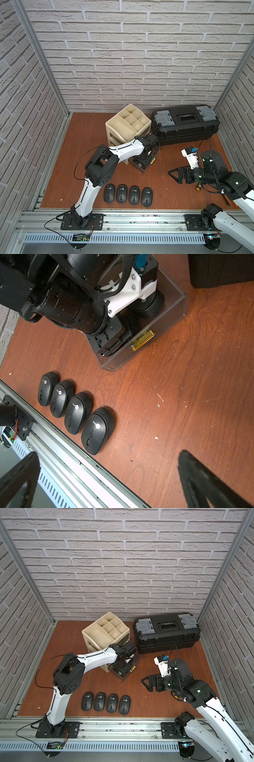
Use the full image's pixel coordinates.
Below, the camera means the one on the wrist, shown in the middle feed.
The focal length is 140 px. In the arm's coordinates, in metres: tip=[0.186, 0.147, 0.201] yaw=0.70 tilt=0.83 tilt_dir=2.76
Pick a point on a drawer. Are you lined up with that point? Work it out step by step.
Drawer: pixel (124, 362)
Spot straight below the gripper: (160, 433)
Error right in the image ≈ -0.064 m
Error up in the image ≈ 0.136 m
Image right, in the arm's axes = (cos(yaw), sin(yaw)) = (cos(0.70), sin(0.70)) = (0.765, 0.644)
Image up, in the arm's axes = (-sin(yaw), cos(yaw)) = (-0.644, 0.765)
Move = error right × image right + error up × image up = -0.064 × (0.765, 0.644) + 0.136 × (-0.644, 0.765) = (-0.137, 0.063) m
New position = tip + move = (0.186, 0.147) + (-0.137, 0.063) = (0.049, 0.210) m
Length of the move = √((-0.137)² + 0.063²) = 0.151 m
Lined up (within 0.02 m)? 0.151 ≥ 0.02, so no
